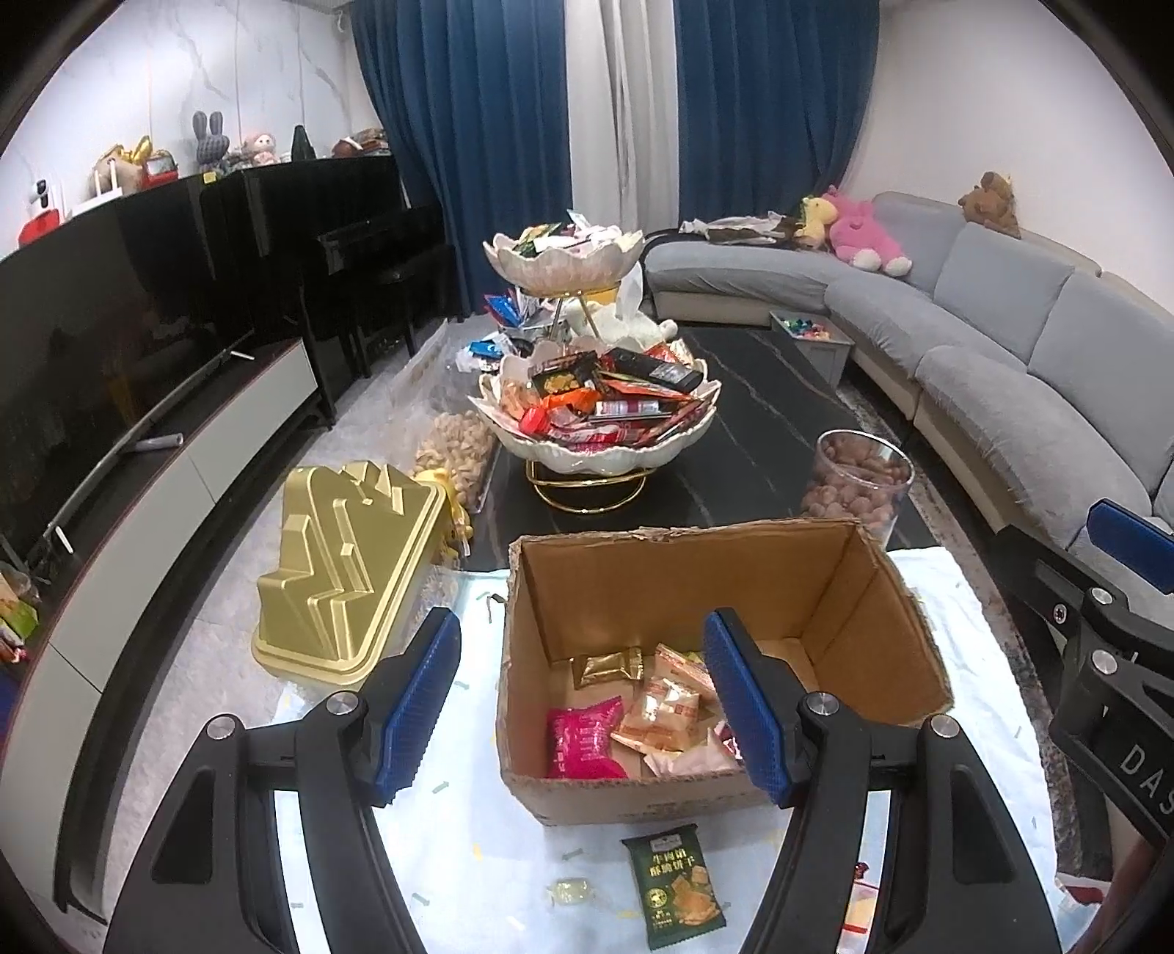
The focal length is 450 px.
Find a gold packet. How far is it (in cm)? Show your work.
Location: (625, 664)
Edge pixels: (572, 672), (643, 662)
Span in the image = sqrt((643 - 572)**2 + (672 - 662)**2) = 72 px
Actual span ~ 5.7 cm
Distance from the camera = focal length * actual span / span in the image = 450 * 5.7 / 72 = 35.6 cm
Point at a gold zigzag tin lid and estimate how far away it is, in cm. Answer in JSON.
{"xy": [360, 528], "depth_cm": 29.9}
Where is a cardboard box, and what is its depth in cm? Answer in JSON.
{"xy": [817, 594], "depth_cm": 31.3}
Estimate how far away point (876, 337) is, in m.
1.191
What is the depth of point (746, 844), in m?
0.233
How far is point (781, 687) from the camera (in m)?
0.080
